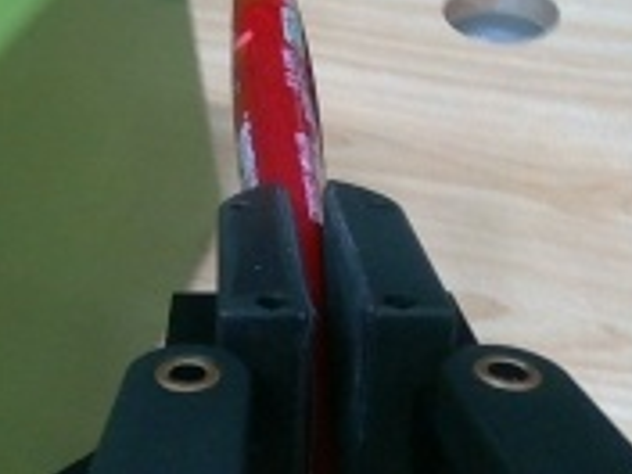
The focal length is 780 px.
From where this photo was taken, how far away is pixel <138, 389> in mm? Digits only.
67
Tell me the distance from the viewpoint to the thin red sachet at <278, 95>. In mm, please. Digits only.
123
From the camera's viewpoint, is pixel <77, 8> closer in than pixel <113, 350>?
yep
